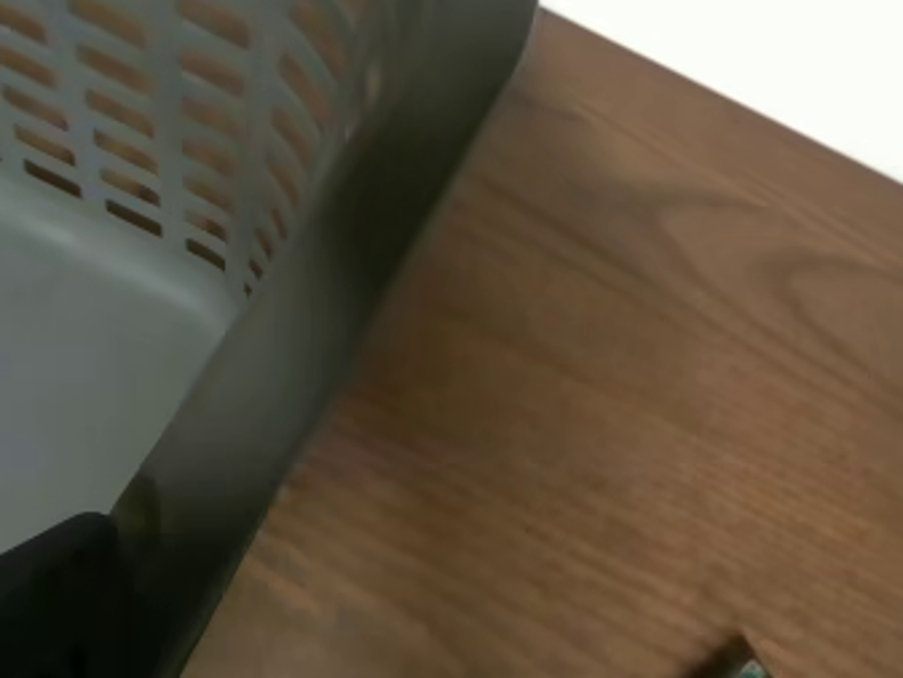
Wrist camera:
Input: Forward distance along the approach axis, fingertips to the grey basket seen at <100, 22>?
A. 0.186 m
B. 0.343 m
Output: A
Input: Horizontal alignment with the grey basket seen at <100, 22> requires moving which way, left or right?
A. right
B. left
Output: B
